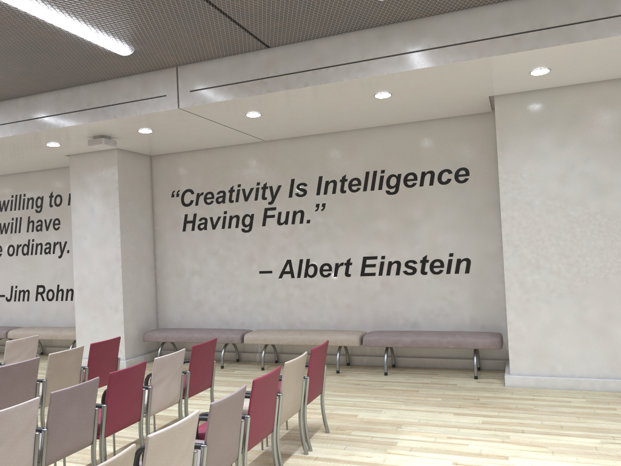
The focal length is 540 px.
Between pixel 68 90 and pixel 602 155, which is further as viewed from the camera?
pixel 68 90

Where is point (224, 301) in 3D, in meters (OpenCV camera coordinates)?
(-1.41, 1.12, 8.86)

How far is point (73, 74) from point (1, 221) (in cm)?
559

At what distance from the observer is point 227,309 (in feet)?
29.0

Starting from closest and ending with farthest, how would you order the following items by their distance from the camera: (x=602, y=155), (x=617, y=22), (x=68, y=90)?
1. (x=617, y=22)
2. (x=602, y=155)
3. (x=68, y=90)

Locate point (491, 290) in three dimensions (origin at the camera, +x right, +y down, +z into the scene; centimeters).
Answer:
(247, 78, 735)

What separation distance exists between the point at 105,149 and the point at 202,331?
10.8ft

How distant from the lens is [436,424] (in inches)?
206

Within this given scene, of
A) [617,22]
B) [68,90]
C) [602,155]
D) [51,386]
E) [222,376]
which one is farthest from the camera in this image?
[222,376]

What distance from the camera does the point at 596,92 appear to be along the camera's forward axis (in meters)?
6.15

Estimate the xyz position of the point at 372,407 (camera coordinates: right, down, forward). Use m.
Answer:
(0.68, 1.90, 5.88)

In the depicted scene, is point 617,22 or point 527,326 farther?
point 527,326

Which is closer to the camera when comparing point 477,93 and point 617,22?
point 617,22

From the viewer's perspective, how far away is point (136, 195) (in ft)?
29.6

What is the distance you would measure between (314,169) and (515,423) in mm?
4620

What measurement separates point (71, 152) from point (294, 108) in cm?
423

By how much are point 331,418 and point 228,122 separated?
399 cm

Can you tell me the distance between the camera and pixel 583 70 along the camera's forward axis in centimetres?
565

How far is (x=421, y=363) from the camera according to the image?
301 inches

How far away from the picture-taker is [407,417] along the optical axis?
5495 millimetres

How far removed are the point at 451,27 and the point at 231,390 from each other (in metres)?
4.95

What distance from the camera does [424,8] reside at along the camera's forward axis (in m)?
5.12

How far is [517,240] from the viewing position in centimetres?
644
